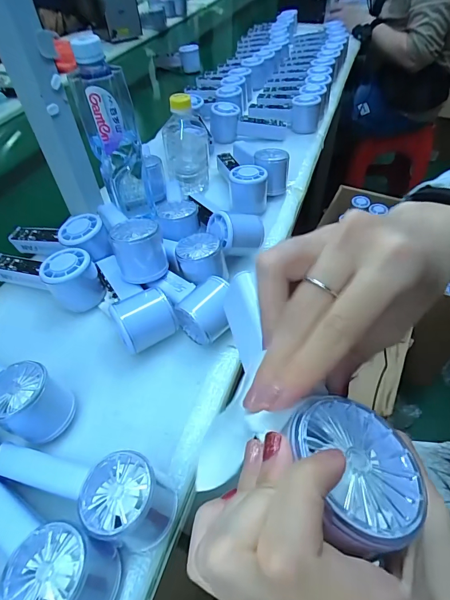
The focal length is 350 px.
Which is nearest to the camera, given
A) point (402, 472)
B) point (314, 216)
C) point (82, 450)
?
point (402, 472)

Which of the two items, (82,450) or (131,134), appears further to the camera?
(131,134)

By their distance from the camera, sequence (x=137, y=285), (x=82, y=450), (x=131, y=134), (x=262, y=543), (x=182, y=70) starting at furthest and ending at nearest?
(x=182, y=70)
(x=131, y=134)
(x=137, y=285)
(x=82, y=450)
(x=262, y=543)

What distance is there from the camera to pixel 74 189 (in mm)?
511

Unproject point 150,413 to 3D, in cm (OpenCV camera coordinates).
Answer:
(-7.3, 11.1, 34.2)

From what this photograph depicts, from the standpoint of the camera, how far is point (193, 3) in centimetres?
157.1

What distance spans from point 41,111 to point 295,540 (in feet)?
1.657

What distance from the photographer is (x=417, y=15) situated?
0.989 metres

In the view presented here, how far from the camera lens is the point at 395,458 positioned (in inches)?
5.62

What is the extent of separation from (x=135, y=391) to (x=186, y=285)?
12.8cm

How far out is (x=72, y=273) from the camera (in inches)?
15.28

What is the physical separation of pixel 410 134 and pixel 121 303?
4.653 ft

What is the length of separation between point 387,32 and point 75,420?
1371 mm

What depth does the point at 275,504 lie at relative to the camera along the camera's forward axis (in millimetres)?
113

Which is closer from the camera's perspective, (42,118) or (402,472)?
(402,472)

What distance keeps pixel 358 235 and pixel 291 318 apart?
0.047 meters

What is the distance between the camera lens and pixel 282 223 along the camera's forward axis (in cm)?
52.8

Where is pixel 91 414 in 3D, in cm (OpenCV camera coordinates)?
(-13.1, 11.2, 34.2)

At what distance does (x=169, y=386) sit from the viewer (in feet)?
1.182

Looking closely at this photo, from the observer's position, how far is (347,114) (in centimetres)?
124.4

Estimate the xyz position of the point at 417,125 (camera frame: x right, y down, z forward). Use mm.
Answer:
(718, -652, 1295)

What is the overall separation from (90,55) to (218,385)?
377mm

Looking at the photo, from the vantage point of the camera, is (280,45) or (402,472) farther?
(280,45)
